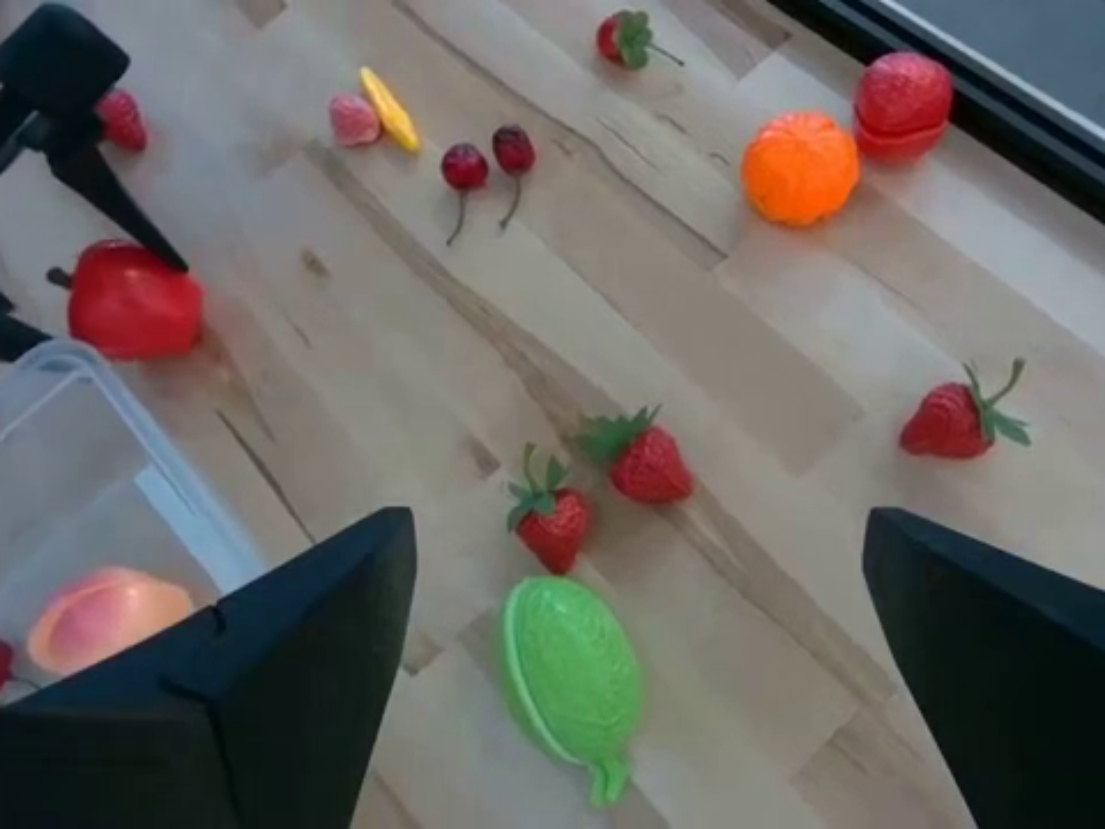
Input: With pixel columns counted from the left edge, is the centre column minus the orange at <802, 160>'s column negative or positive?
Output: negative
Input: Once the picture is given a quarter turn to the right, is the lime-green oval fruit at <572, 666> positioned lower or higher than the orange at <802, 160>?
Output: higher
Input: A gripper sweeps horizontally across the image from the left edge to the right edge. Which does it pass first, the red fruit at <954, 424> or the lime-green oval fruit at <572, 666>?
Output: the lime-green oval fruit
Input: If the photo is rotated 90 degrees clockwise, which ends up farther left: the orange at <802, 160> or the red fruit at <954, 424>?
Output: the red fruit
